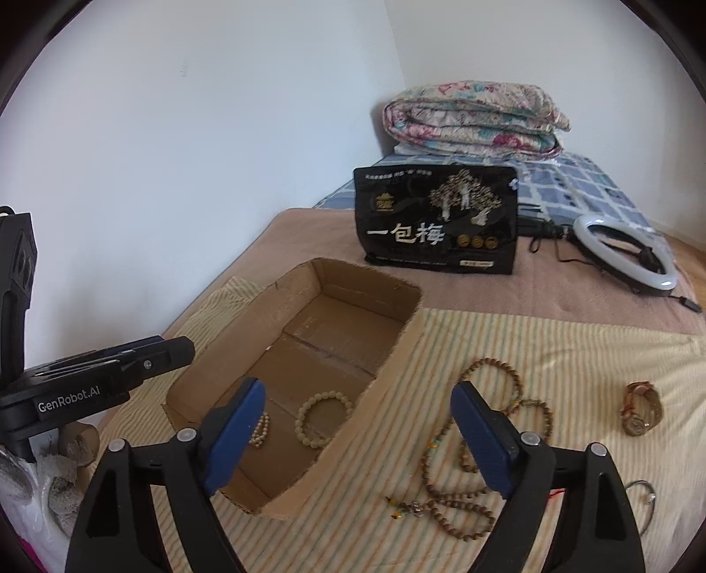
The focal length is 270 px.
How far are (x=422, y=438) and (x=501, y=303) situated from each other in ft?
0.661

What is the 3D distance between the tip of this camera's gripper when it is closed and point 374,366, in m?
0.154

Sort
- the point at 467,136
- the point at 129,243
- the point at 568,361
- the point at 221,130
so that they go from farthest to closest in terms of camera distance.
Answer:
1. the point at 467,136
2. the point at 221,130
3. the point at 129,243
4. the point at 568,361

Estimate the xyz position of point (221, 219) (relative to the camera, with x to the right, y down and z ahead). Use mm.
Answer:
(-279, -182, 498)

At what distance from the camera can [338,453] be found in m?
0.200

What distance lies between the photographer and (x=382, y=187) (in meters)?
0.362

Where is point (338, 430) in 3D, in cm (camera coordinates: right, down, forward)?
(-1.2, 8.7, 17.7)

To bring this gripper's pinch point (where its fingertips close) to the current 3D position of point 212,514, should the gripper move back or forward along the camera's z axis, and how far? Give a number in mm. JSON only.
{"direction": "back", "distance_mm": 87}

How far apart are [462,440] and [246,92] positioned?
0.729m

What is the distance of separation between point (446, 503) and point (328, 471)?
4.15 inches

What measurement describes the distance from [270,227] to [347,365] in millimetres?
444

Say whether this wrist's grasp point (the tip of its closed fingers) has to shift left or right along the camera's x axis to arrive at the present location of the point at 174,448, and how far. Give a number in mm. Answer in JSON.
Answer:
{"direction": "left", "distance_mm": 56}

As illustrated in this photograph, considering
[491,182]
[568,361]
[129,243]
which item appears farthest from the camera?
[129,243]

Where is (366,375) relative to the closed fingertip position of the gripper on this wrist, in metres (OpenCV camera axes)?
(0.010, 0.035, 0.143)

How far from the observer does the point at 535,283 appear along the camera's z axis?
1.063 ft

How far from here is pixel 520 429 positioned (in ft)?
0.637

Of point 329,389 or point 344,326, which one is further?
point 344,326

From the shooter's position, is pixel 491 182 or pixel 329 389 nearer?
pixel 329 389

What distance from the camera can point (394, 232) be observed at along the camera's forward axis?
382 mm

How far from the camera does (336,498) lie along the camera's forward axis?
18.9 cm

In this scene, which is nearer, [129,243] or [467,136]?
[129,243]

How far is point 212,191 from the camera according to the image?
45.9cm

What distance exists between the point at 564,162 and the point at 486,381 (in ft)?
3.823

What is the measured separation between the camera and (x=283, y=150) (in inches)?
23.28

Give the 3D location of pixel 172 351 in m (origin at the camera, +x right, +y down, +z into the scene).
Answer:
(-0.111, 0.027, 0.136)

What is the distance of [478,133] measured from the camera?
0.800 metres

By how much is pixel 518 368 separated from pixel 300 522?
25.7 cm
